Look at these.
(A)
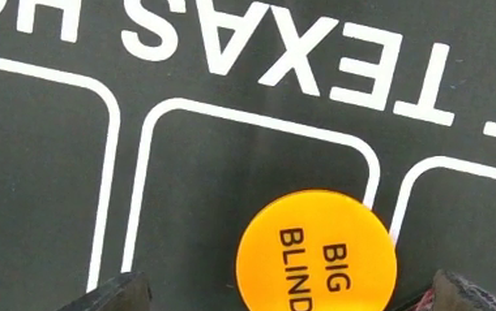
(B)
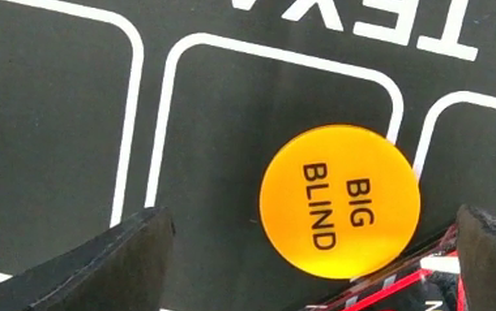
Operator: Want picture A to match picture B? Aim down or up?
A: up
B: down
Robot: B
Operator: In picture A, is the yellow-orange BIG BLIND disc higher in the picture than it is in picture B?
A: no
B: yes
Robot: A
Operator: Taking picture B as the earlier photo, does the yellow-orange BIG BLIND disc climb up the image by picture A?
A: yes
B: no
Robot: B
